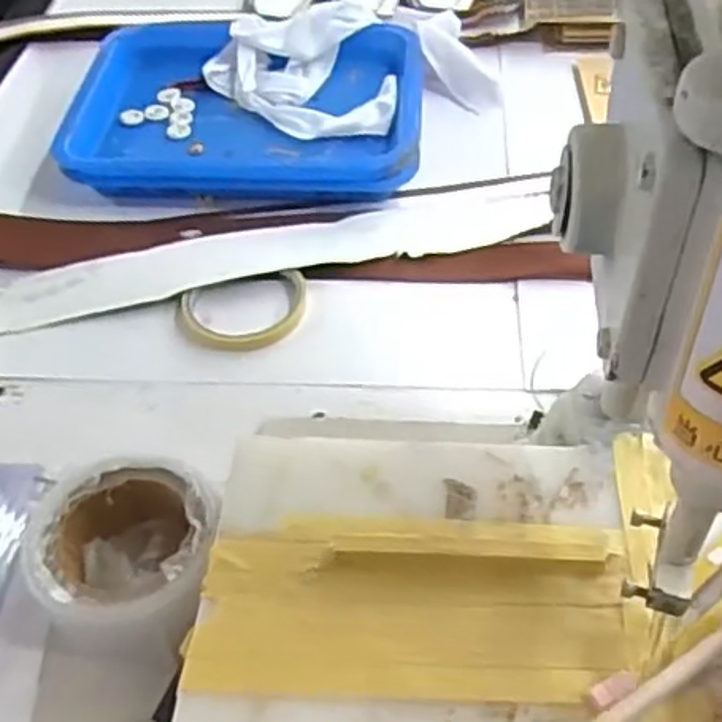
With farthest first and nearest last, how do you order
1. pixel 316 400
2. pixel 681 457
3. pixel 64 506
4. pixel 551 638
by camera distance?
pixel 316 400 → pixel 64 506 → pixel 551 638 → pixel 681 457

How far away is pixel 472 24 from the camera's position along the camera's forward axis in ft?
2.719

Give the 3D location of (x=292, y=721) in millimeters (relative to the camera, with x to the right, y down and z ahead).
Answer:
(-30, 158, 385)

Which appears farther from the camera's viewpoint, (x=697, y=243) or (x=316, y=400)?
(x=316, y=400)

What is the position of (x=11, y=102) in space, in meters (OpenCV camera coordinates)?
(-0.302, -0.223, 0.793)

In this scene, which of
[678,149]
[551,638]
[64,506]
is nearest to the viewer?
[678,149]

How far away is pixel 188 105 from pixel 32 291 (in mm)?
225

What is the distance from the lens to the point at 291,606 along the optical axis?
413 millimetres

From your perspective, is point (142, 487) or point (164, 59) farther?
point (164, 59)

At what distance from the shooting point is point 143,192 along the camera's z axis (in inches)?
27.93

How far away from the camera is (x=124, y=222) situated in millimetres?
702

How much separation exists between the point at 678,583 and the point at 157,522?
0.297 metres

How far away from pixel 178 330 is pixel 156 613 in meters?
0.234

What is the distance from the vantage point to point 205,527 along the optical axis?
0.466 metres

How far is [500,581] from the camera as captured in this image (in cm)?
41.3

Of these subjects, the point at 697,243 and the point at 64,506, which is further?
the point at 64,506

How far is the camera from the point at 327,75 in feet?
2.568

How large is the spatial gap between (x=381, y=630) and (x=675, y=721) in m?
0.133

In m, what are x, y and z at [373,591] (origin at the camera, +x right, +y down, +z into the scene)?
(0.006, 0.109, 0.416)

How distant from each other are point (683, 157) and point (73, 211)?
57.2cm

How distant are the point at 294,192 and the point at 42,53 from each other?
1.045 ft

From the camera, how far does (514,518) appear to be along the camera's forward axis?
44.4 cm

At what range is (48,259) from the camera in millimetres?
689
